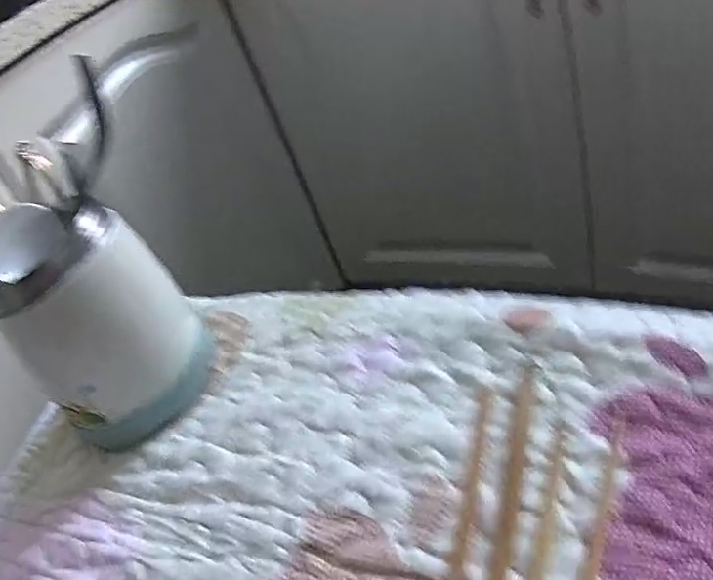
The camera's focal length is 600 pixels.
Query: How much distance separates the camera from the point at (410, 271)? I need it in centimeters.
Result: 108.2
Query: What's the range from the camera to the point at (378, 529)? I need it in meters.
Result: 0.240
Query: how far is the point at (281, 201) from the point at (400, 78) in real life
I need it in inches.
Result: 11.1
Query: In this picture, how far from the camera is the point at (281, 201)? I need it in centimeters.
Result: 97.8
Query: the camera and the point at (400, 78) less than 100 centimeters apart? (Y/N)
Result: Y.
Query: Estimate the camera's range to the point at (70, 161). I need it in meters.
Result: 0.607
